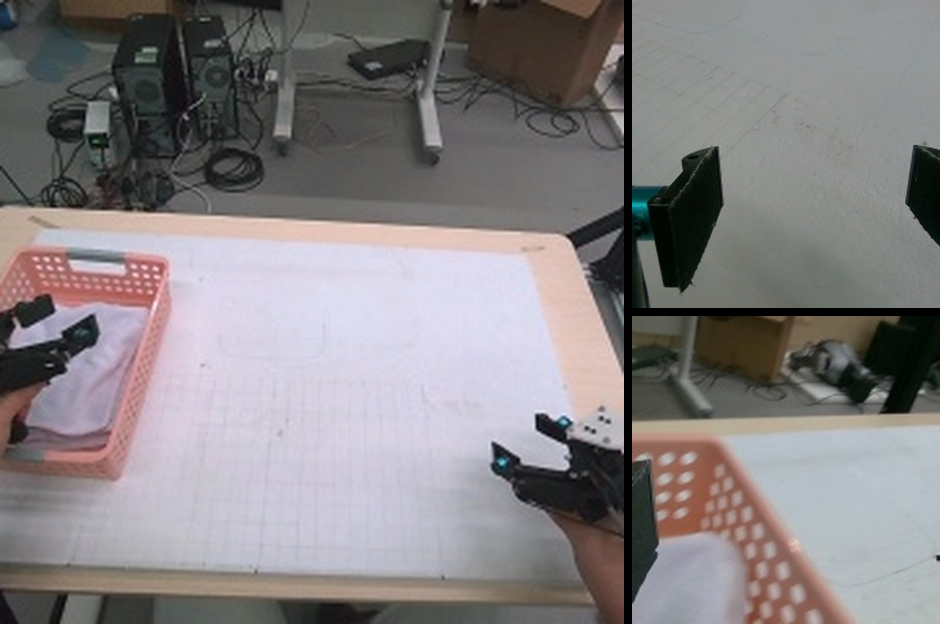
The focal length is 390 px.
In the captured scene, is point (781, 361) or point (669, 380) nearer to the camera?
point (669, 380)

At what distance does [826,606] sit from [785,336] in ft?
7.64

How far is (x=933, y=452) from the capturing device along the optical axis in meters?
0.57

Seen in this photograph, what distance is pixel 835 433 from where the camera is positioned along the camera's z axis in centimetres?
54.1

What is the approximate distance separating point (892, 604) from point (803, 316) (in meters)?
2.24

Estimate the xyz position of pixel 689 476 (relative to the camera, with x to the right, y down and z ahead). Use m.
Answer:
(-0.068, 0.004, 0.270)

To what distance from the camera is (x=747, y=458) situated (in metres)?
0.43

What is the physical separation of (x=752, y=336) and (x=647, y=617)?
2.26m

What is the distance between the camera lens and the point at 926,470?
51.9cm

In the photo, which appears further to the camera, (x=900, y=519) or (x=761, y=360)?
(x=761, y=360)

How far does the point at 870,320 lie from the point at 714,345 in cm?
138.5

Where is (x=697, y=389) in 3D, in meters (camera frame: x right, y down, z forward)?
(-0.477, -0.436, 2.097)

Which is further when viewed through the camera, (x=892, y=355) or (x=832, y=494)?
(x=892, y=355)

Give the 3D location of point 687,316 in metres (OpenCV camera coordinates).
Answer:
(-0.479, -0.740, 1.862)

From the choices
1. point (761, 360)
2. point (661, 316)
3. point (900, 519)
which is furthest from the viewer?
point (761, 360)

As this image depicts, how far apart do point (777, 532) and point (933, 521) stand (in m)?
0.26

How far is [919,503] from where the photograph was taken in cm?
44.3

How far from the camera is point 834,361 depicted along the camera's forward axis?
2581 mm

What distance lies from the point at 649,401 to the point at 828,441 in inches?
59.97

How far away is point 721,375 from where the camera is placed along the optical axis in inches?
93.86

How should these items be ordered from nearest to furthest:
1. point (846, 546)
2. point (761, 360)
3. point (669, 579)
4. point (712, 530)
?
point (669, 579)
point (712, 530)
point (846, 546)
point (761, 360)

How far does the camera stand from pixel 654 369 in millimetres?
2177

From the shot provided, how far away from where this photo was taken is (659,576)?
243 millimetres
